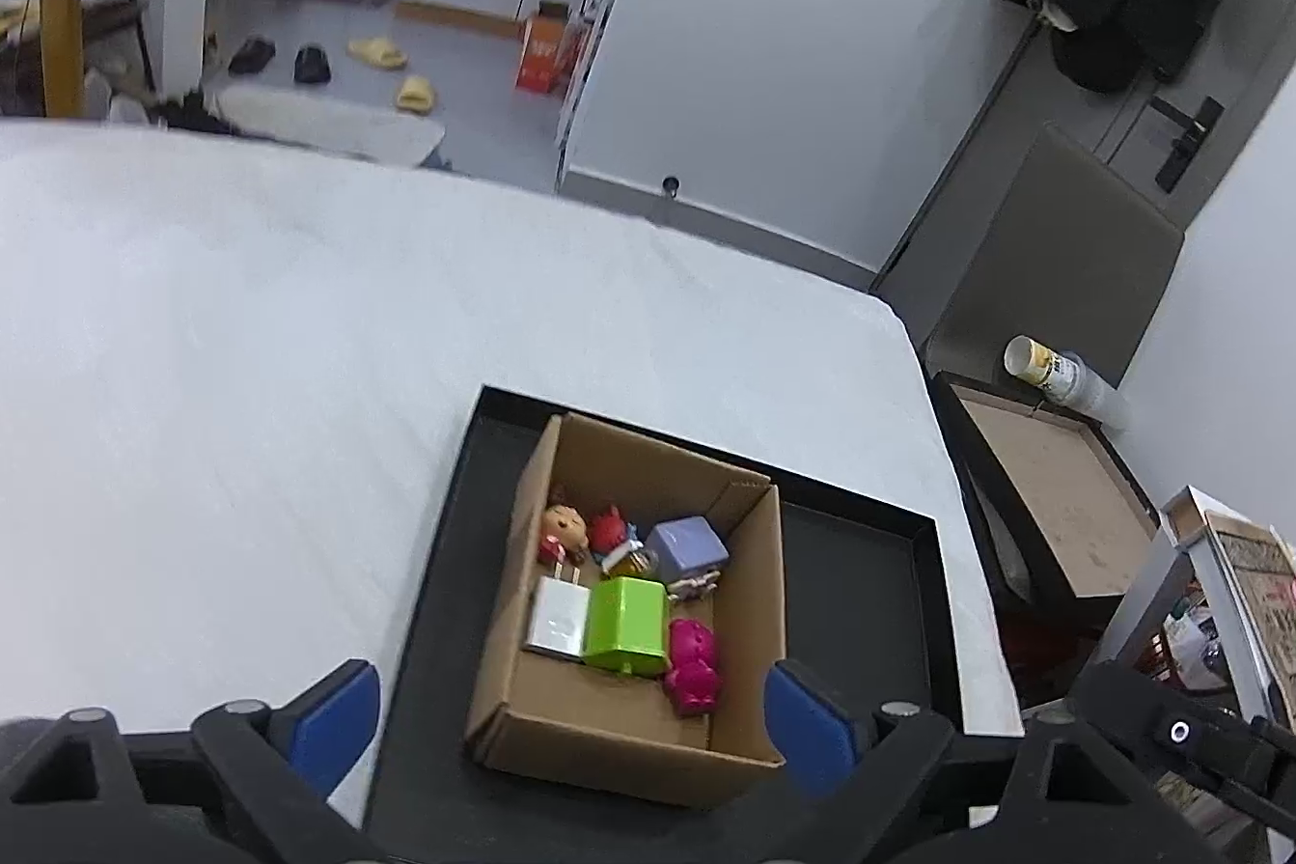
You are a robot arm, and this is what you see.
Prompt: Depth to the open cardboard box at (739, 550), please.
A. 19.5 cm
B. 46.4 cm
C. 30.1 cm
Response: B. 46.4 cm

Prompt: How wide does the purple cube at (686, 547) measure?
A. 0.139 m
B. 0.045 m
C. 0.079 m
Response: B. 0.045 m

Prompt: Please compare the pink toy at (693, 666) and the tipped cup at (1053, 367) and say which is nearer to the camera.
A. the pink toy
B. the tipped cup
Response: A. the pink toy

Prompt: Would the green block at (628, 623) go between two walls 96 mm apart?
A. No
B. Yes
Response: B. Yes

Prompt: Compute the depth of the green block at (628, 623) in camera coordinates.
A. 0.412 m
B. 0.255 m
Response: A. 0.412 m

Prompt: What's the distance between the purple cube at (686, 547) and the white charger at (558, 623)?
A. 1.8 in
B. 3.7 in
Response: B. 3.7 in

